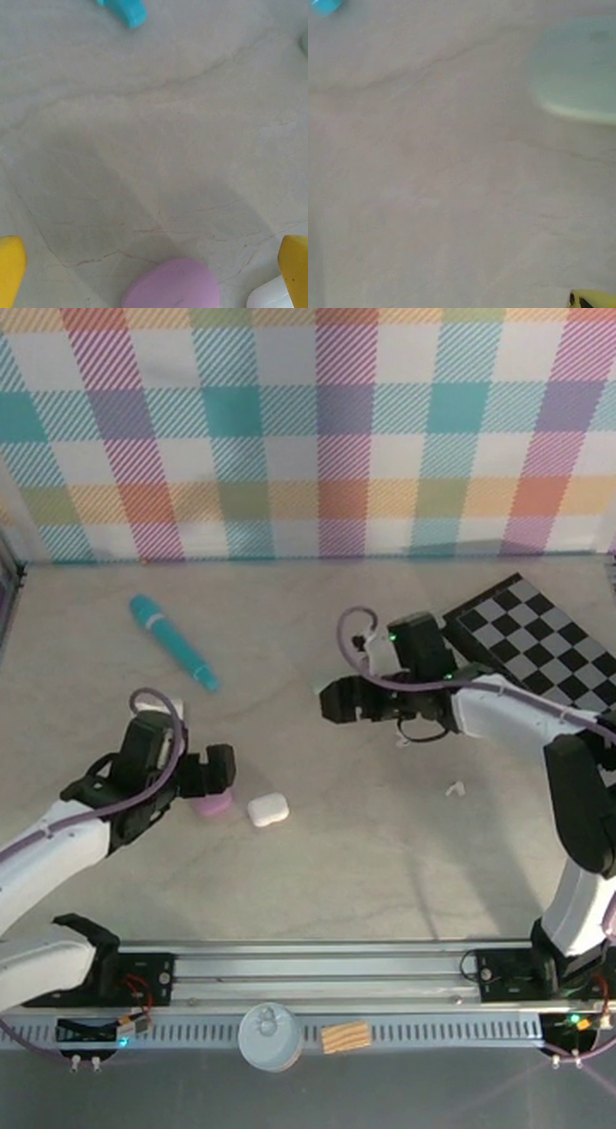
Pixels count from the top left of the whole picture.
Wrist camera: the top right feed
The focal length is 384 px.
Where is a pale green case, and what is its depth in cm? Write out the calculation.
Pixel: (605, 68)
Edges: (607, 17), (607, 124)
Size in pixels = 124 - 17 = 107 px
Physical size ≈ 4.3 cm
Distance from the camera = focal length * physical size / size in pixels = 384 * 4.3 / 107 = 15.4 cm
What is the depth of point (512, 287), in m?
0.18
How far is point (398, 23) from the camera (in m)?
0.25
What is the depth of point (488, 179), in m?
0.19
